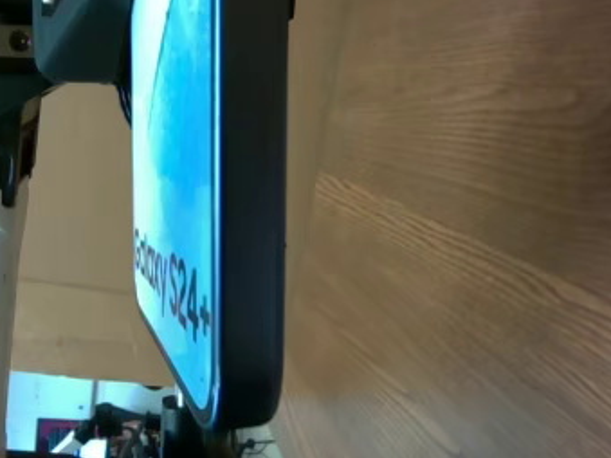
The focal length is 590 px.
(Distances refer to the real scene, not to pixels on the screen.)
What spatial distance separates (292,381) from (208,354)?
0.86 m

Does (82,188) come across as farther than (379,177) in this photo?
Yes

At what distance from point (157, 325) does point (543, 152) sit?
415mm

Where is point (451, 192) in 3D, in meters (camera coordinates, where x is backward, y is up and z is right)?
(-0.556, 0.032, 0.126)

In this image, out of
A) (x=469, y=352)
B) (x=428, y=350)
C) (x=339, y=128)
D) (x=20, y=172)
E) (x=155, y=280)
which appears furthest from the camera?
(x=339, y=128)

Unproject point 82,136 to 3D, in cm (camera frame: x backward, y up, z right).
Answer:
(-82.5, 13.8, -32.8)

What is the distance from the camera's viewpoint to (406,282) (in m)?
0.61

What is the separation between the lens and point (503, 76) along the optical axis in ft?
1.65

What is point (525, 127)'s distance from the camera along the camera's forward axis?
474 mm

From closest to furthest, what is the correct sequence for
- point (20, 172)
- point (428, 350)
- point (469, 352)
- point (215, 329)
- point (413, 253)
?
1. point (215, 329)
2. point (20, 172)
3. point (469, 352)
4. point (428, 350)
5. point (413, 253)

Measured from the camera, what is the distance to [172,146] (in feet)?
0.25

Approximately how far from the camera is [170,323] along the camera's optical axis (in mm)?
78

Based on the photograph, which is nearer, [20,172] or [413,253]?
[20,172]

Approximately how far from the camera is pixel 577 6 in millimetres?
438

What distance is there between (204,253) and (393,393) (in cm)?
58.2

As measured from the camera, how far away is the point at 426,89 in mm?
618

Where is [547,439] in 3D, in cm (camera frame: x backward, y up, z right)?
(-41.4, -13.9, 15.6)

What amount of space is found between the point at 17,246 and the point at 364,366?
1.592 feet

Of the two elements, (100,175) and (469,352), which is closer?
(469,352)

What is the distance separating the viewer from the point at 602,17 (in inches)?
16.41

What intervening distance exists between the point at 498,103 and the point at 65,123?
0.59 metres

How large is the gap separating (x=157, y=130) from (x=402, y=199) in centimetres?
56.3

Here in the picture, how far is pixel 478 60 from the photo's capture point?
53.8 centimetres
